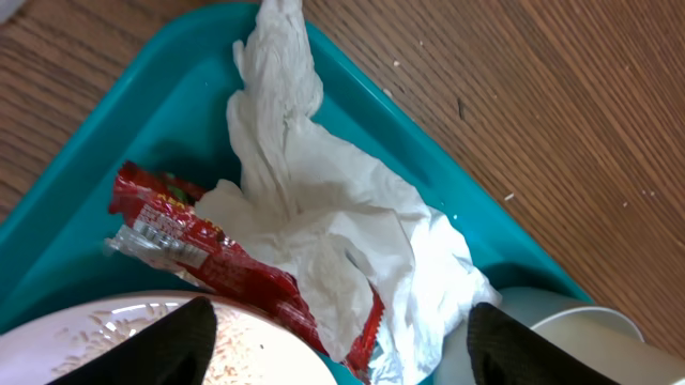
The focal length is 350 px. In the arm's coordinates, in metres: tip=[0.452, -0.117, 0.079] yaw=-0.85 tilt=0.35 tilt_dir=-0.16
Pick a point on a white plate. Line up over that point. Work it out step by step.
White plate: pixel (54, 343)
Going straight down, the gripper lands at: (317, 268)
Gap right in the image ≈ -0.108 m
Gap up in the image ≈ -0.047 m
Image right, in the arm's axes = (cos(yaw), sin(yaw)) = (cos(-0.85), sin(-0.85)) = (0.660, -0.751)
Image up, in the arm's axes = (-sin(yaw), cos(yaw)) = (0.751, 0.660)
Move = gap right * image right + gap up * image up = -0.108 * (0.660, -0.751) + (-0.047) * (0.751, 0.660) = (-0.107, 0.050) m
Target = tip + move = (0.452, -0.117) + (-0.107, 0.050) = (0.345, -0.067) m
Distance to move = sqrt((-0.107)^2 + 0.050^2) = 0.118 m
Lined up to begin with (within 0.02 m)? 0.118 >= 0.02, so no
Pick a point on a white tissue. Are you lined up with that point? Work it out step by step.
White tissue: pixel (326, 217)
Going straight down, the gripper lands at: (317, 268)
Gap right in the image ≈ 0.005 m
Gap up in the image ≈ 0.017 m
Image right, in the arm's axes = (cos(yaw), sin(yaw)) = (cos(-0.85), sin(-0.85)) = (0.660, -0.751)
Image up, in the arm's axes = (-sin(yaw), cos(yaw)) = (0.751, 0.660)
Move = gap right * image right + gap up * image up = 0.005 * (0.660, -0.751) + 0.017 * (0.751, 0.660) = (0.016, 0.007) m
Target = tip + move = (0.452, -0.117) + (0.016, 0.007) = (0.468, -0.110) m
Distance to move = sqrt(0.016^2 + 0.007^2) = 0.017 m
Lined up (within 0.02 m)? 0.017 < 0.02, so yes
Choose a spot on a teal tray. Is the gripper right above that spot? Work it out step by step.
Teal tray: pixel (155, 123)
Going straight down, the gripper lands at: (317, 268)
Gap right in the image ≈ -0.058 m
Gap up in the image ≈ 0.049 m
Image right, in the arm's axes = (cos(yaw), sin(yaw)) = (cos(-0.85), sin(-0.85)) = (0.660, -0.751)
Image up, in the arm's axes = (-sin(yaw), cos(yaw)) = (0.751, 0.660)
Move = gap right * image right + gap up * image up = -0.058 * (0.660, -0.751) + 0.049 * (0.751, 0.660) = (-0.001, 0.076) m
Target = tip + move = (0.452, -0.117) + (-0.001, 0.076) = (0.451, -0.041) m
Distance to move = sqrt((-0.001)^2 + 0.076^2) = 0.076 m
Lined up (within 0.02 m)? 0.076 >= 0.02, so no
